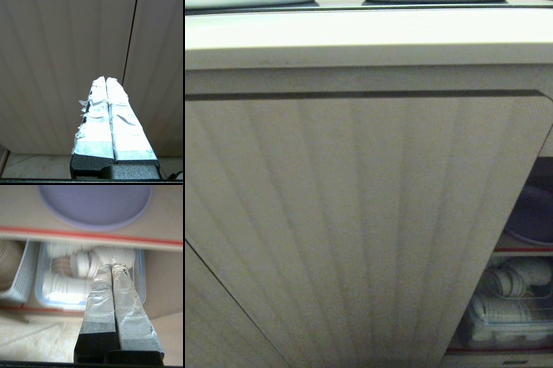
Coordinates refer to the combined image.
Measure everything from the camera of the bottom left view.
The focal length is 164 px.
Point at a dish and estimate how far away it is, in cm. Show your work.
Location: (94, 204)
Endpoints: (48, 207), (146, 207)
Span in pixels = 146 - 48 = 98 px
Physical span: about 16.9 cm
Distance = focal length * physical span / span in pixels = 164 * 16.9 / 98 = 28.3 cm
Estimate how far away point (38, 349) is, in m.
0.64
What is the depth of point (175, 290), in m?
0.35
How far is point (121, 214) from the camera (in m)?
0.28
